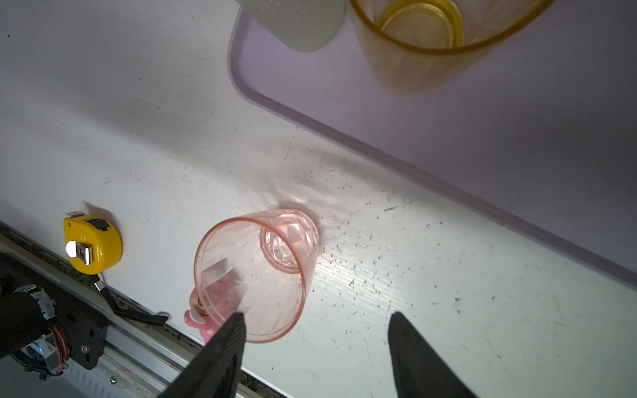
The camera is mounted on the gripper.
Q: Would moving the gripper left take it away from the frosted tumbler at x=257, y=252?
A: No.
Q: in this photo, which way does the tray at x=518, y=138 have to slide to end up at the frosted tumbler at x=257, y=252: right or left?
A: left
Q: The frosted tumbler at x=257, y=252 doesn't move. Which direction in the frame, up or down, does the tray at x=518, y=138 have to travel to reach it?
A: down
